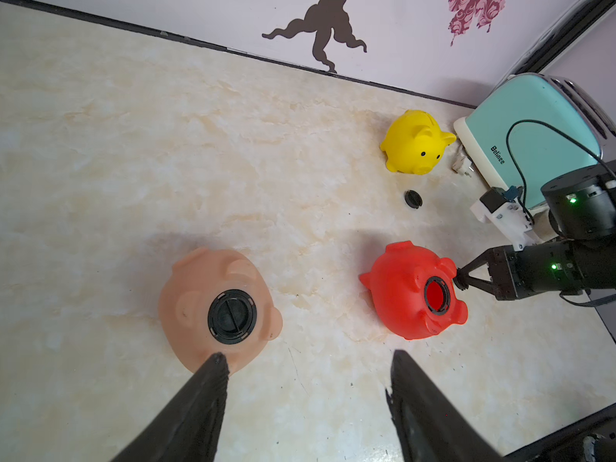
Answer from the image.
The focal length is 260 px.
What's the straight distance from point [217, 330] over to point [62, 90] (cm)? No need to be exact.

41 centimetres

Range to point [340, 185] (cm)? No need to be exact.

47 centimetres

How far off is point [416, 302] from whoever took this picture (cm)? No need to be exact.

31 centimetres

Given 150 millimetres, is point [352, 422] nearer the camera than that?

no

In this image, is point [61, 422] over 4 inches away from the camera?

yes

